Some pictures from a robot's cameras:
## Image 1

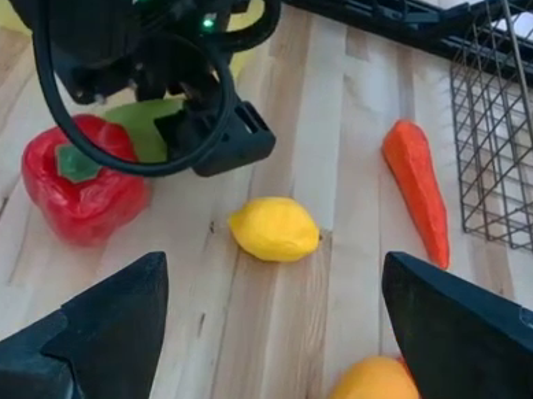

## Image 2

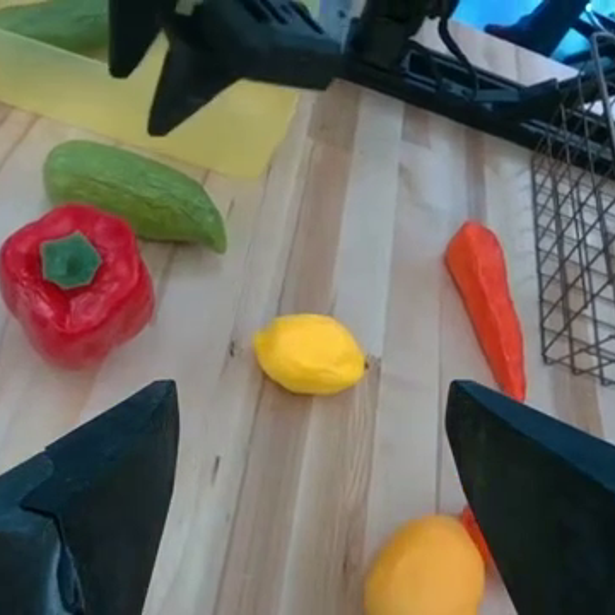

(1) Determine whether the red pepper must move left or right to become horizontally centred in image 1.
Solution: right
